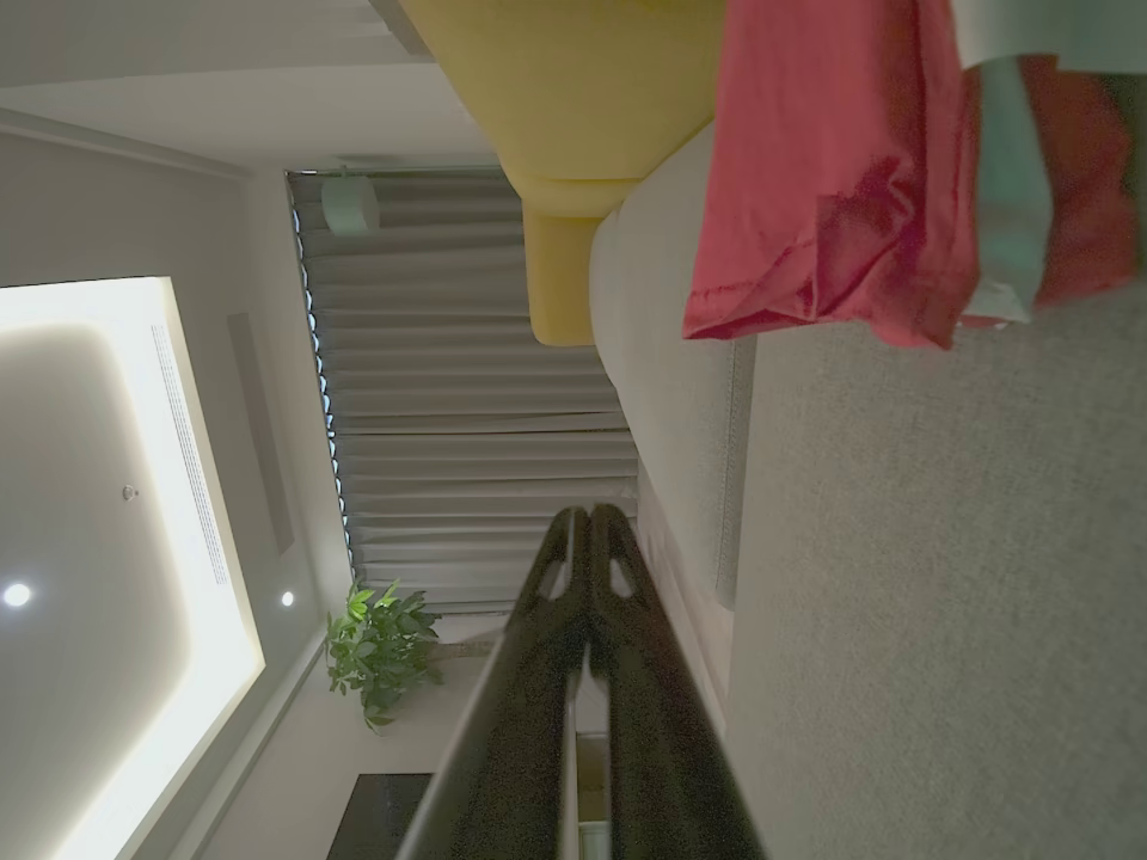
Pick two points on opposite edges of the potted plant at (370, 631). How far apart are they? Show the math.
Actual size ≈ 67.2 cm
Edge pixels: (346, 601), (415, 687)
Apparent size = √((415 − 346)² + (687 − 601)²) = 110 px
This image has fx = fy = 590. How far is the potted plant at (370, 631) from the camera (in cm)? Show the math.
Depth = focal length × actual size / apparent size = 590 × 67.2 / 110 = 360.4 cm
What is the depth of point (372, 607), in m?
3.570
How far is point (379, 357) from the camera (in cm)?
366.8
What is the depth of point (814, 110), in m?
0.146
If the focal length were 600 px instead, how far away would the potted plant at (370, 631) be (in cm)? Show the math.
Depth = focal length × actual size / apparent size = 600 × 67.2 / 110 = 366.5 cm
